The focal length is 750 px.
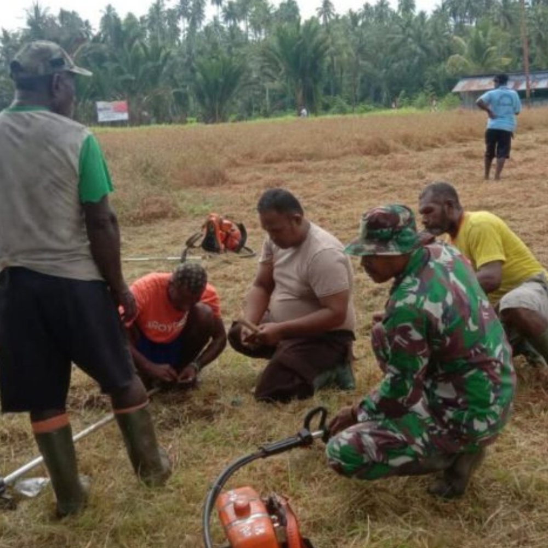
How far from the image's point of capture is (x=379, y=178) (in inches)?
449

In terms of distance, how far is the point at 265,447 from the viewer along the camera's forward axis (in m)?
2.54

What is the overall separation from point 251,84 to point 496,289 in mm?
49911

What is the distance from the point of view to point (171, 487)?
2816mm

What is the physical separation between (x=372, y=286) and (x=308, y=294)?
2.00m

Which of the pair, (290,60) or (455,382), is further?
(290,60)

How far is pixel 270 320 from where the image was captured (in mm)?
3891

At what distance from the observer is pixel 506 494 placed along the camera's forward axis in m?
2.69

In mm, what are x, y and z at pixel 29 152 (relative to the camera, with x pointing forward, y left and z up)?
(2387, 778, 386)

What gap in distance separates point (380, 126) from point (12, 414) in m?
16.8

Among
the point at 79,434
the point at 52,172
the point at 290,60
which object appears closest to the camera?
the point at 52,172

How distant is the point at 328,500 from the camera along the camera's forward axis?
2678mm

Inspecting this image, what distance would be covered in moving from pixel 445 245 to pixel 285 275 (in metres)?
1.32

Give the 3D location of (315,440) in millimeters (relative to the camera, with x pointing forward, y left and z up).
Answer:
(3090, -170, -687)

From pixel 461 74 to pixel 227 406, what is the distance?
4830cm

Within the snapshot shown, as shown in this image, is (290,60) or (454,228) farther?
(290,60)

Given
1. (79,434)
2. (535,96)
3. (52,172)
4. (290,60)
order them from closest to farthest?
(52,172) < (79,434) < (535,96) < (290,60)

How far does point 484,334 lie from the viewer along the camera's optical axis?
8.07ft

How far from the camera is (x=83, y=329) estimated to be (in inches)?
98.5

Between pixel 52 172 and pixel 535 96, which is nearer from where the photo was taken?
pixel 52 172

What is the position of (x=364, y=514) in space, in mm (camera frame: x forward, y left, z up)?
(2590, -311, -829)

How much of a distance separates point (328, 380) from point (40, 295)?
5.65ft

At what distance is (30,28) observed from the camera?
51.4 m
